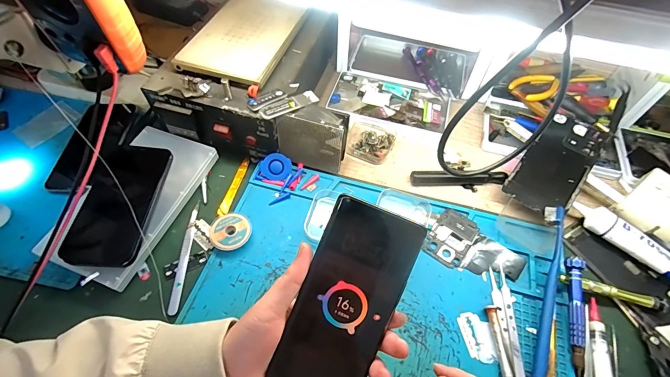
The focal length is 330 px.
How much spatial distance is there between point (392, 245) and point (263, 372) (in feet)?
0.469

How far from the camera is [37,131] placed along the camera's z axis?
45.3cm

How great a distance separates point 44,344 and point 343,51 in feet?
1.598

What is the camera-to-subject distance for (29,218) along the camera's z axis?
14.97 inches

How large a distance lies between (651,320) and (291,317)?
0.371m

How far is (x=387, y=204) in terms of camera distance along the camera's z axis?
0.401 m

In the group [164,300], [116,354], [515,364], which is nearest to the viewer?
[116,354]

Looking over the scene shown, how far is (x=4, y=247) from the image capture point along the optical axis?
1.197ft

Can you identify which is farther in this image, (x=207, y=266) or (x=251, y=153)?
(x=251, y=153)

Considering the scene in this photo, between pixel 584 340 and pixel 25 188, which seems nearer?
pixel 584 340

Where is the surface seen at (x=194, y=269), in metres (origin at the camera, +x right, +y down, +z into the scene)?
(-0.151, 0.087, 0.360)

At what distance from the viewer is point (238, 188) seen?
42.0cm

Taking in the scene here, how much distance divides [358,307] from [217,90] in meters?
0.291

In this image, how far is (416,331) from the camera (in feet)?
1.087

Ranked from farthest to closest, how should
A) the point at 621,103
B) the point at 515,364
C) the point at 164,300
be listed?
the point at 621,103 → the point at 164,300 → the point at 515,364

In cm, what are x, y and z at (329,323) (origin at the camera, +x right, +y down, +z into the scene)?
(-0.4, 10.6, 26.2)

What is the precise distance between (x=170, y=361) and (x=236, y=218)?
158 millimetres

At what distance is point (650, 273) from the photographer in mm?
360

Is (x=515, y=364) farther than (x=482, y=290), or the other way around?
(x=482, y=290)

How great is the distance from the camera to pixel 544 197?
0.397m

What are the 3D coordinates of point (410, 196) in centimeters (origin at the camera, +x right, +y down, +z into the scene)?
(9.3, 1.0, 41.0)

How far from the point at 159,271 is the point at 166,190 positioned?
0.091 m

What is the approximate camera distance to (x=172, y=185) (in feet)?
1.275
